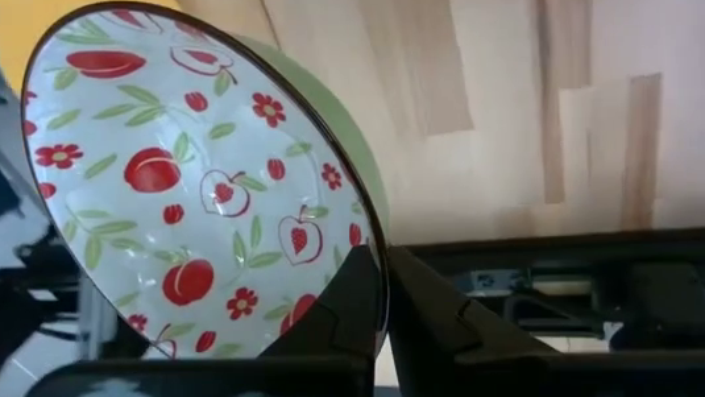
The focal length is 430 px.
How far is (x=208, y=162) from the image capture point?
0.138 meters

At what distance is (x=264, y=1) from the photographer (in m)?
0.227

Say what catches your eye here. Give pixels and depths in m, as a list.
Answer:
- patterned mini bowl (191, 199): 0.143 m

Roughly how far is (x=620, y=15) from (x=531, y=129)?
0.214 ft

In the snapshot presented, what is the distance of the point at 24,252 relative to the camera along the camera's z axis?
1.541 ft

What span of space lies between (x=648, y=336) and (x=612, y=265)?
0.045 m

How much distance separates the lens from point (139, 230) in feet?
0.467

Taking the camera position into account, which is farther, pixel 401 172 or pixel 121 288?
pixel 401 172

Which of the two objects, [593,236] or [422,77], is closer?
[422,77]

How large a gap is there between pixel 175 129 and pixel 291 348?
0.317 ft

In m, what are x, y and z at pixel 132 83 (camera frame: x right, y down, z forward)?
(-0.064, -0.033, 0.123)

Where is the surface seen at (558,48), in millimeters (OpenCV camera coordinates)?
(98, -71, 203)

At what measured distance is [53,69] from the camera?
118 mm

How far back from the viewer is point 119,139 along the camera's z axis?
0.133m

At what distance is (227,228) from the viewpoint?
0.471 feet

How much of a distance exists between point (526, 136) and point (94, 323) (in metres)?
0.317

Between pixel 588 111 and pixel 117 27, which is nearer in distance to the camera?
pixel 117 27

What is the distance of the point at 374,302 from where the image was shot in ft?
0.255
